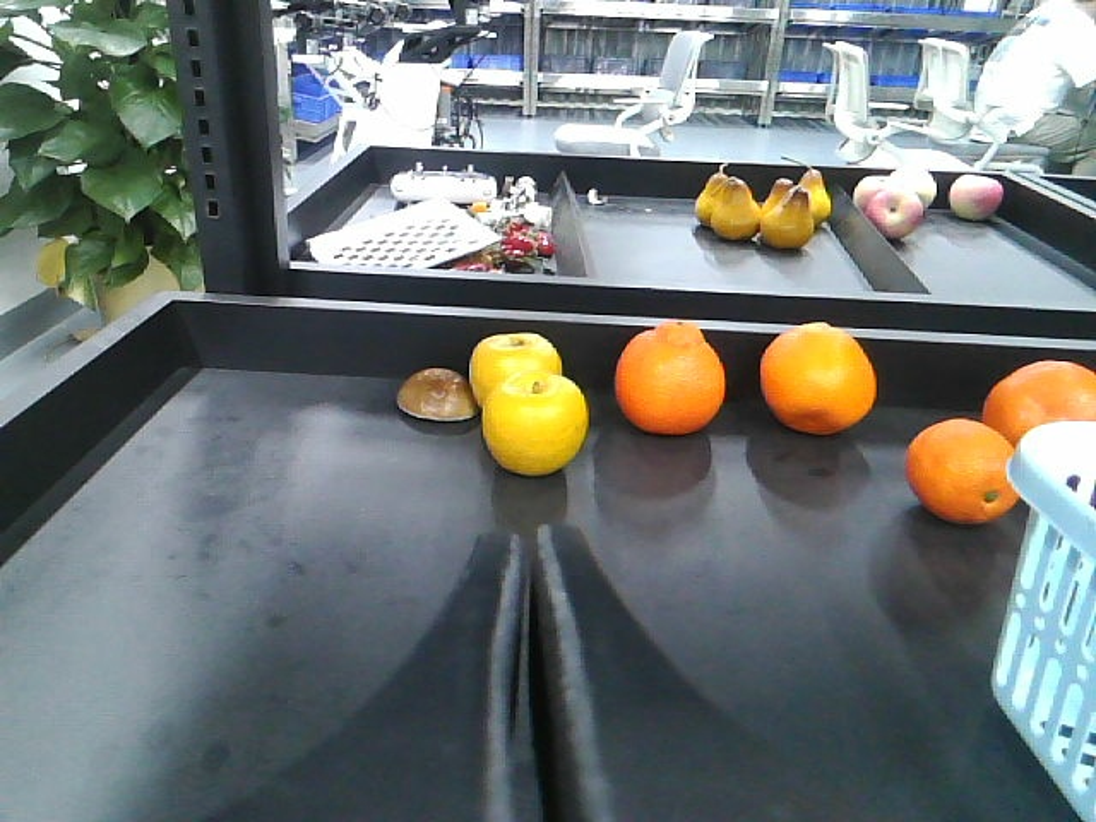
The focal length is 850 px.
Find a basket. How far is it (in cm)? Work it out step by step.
Position in the image: (1045, 667)
Opposite edges: (1043, 425), (1043, 766)
Span in the image = 766 − 425 = 341 px
True span ≈ 17.0 cm
Depth = focal length × true span / span in the image = 850 × 17.0 / 341 = 42.4 cm
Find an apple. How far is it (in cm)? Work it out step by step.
Position in the image: (976, 196)
Opposite edges: (976, 175), (976, 220)
Span in the image = 220 − 175 = 45 px
True span ≈ 7.3 cm
Depth = focal length × true span / span in the image = 850 × 7.3 / 45 = 137.9 cm
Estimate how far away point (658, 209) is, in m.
1.415
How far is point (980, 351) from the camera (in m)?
0.765
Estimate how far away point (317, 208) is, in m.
1.166
